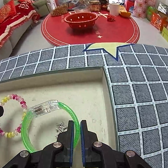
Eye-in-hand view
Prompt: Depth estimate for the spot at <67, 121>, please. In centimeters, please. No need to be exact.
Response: About 15 centimeters

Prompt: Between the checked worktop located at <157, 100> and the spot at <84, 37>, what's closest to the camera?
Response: The checked worktop located at <157, 100>

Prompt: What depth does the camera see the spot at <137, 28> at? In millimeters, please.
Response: About 545 millimeters

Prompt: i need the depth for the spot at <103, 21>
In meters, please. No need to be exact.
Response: About 0.60 meters

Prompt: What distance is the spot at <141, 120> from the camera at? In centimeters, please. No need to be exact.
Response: About 15 centimeters

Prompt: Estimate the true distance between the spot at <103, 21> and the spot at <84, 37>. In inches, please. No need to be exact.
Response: About 10 inches

